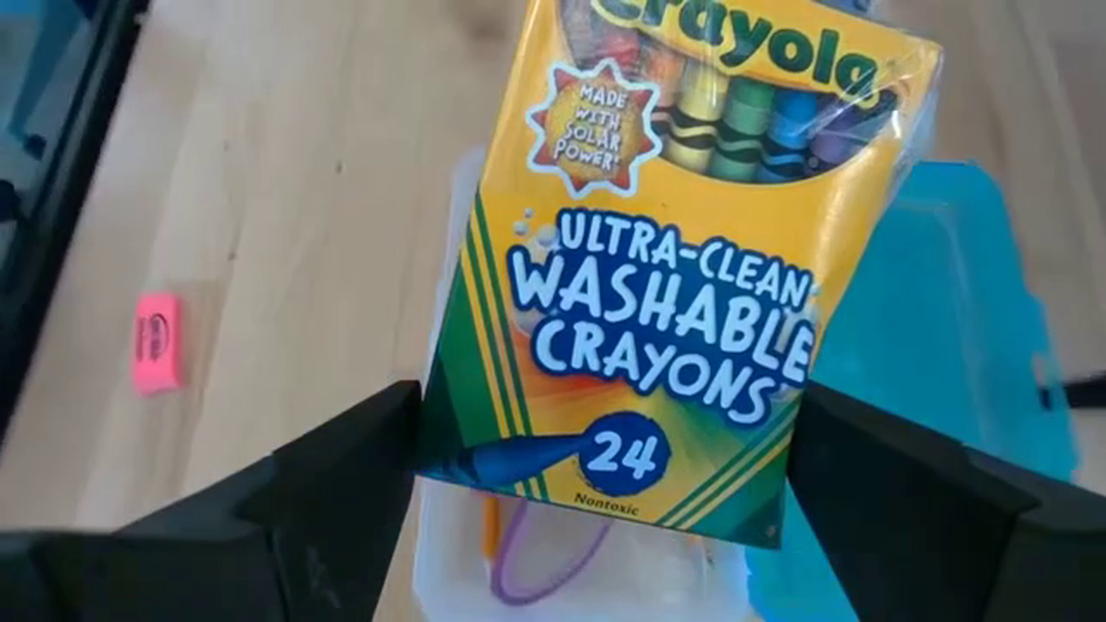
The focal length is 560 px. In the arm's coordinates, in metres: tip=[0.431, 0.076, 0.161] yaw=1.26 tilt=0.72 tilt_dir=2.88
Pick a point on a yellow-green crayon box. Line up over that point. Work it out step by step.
Yellow-green crayon box: pixel (666, 260)
Going straight down, the gripper lands at: (603, 405)
Offset right in the image ≈ 0.009 m
Offset up in the image ≈ 0.019 m
Image right, in the arm's axes = (cos(yaw), sin(yaw)) = (cos(1.26), sin(1.26)) = (0.306, 0.952)
Image up, in the arm's axes = (-sin(yaw), cos(yaw)) = (-0.952, 0.306)
Move = offset right * image right + offset up * image up = 0.009 * (0.306, 0.952) + 0.019 * (-0.952, 0.306) = (-0.015, 0.014) m
Target = tip + move = (0.431, 0.076) + (-0.015, 0.014) = (0.416, 0.090) m
Distance to move = sqrt((-0.015)^2 + 0.014^2) = 0.021 m
Lined up to begin with (within 0.02 m)? 0.021 >= 0.02, so no
